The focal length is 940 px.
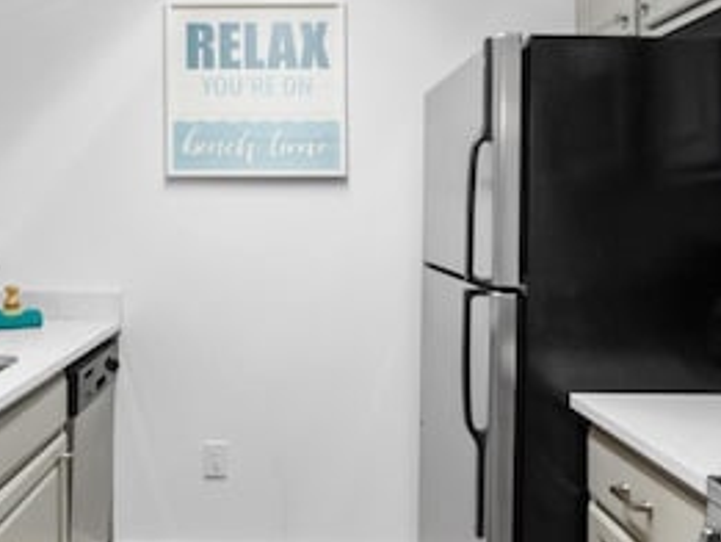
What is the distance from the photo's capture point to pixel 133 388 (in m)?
3.16

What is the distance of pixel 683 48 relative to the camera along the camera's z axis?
6.81ft

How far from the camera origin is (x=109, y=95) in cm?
316

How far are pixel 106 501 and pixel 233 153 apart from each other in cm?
123

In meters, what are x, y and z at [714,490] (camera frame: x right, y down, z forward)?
(0.50, 0.31, 1.37)

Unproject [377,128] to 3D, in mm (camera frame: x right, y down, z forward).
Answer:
(45, -467, 3189)

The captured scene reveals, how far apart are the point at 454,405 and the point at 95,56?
1.72m

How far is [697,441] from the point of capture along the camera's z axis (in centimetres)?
163

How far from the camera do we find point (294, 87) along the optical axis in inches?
125

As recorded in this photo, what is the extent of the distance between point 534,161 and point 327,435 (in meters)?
1.48

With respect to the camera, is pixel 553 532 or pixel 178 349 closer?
pixel 553 532

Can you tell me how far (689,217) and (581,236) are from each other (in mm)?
235

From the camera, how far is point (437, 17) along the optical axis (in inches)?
126

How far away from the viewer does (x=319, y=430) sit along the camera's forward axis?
3180 mm

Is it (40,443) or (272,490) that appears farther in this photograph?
(272,490)

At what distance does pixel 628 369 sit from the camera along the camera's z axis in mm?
2051

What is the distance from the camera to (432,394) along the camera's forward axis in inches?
111

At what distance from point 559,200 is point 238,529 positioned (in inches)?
68.7

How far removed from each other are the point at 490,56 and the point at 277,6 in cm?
132

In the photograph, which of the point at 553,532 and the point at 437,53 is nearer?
the point at 553,532

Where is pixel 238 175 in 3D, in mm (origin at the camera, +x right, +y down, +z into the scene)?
(-415, -316, 3158)
